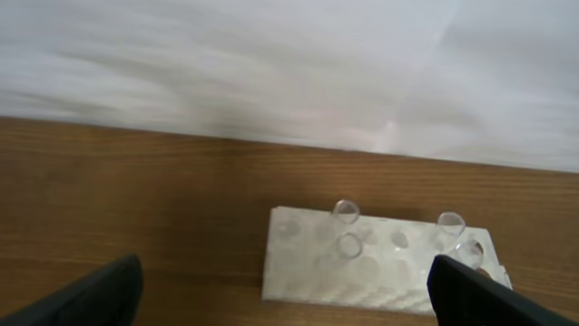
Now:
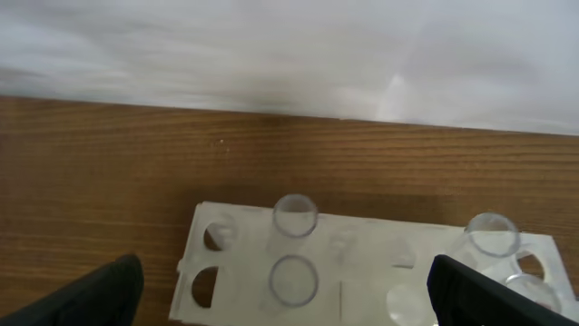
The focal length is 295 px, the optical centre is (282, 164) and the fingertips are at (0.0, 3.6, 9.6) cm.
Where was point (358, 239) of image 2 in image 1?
[373, 230]
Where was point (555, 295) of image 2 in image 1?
[489, 263]
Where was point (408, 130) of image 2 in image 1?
[397, 160]
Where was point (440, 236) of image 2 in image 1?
[422, 229]
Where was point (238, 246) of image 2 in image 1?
[302, 236]
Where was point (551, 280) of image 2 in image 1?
[487, 255]
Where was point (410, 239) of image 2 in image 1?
[405, 231]
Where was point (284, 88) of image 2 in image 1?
[306, 126]
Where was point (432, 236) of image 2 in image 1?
[417, 229]
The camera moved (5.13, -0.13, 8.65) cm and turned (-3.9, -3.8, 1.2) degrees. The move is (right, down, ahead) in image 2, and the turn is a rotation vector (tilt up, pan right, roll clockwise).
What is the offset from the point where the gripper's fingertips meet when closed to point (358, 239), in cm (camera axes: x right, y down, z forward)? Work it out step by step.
In image 1: (373, 230)
Lens distortion: small
Without the rotation = (373, 230) rotated by (3.9, 3.8, -1.2) degrees = (395, 208)
Disparity in x = 395 - 358 = 37 px
Pixels from centre = 395 - 282 = 113 px
Depth = (focal length * move right - pixels from centre * move ahead) / disparity = (295 * 5.13 - 113 * 8.65) / 37 = (1513.35 - 977.45) / 37 = 535.9 / 37 = 14.5 cm
Right of the camera = (x - centre x) * depth / focal length = (358 - 282) * 14.5 / 295 = 3.7 cm
Down from the camera = (y - centre y) * depth / focal length = (239 - 164) * 14.5 / 295 = 3.7 cm
Offset = (right, down, depth) - fingertips = (3.7, 3.7, 14.5) - (0.0, 3.6, 9.6) = (3.7, 0.1, 4.9) cm
Would the fingertips close on that exact spot? no
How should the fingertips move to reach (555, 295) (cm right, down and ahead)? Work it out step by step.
In image 1: (489, 263)
Lens distortion: small
Without the rotation = (489, 263) rotated by (3.9, 3.8, -1.2) degrees = (517, 241)
Disparity in y = 241 - 295 = -54 px
Pixels from centre = 241 - 164 = 77 px
Depth = (focal length * move down - pixels from centre * move ahead) / disparity = (295 * (-0.13) - 77 * 8.65) / (-54) = (-38.35 - 666.05) / (-54) = -704.4 / (-54) = 13.0 cm
Right of the camera = (x - centre x) * depth / focal length = (555 - 282) * 13.0 / 295 = 12.0 cm
Down from the camera = (y - centre y) * depth / focal length = (295 - 164) * 13.0 / 295 = 5.8 cm
Offset = (right, down, depth) - fingertips = (12.0, 5.8, 13.0) - (0.0, 3.6, 9.6) = (12.0, 2.2, 3.4) cm
Would the fingertips close on that exact spot? no
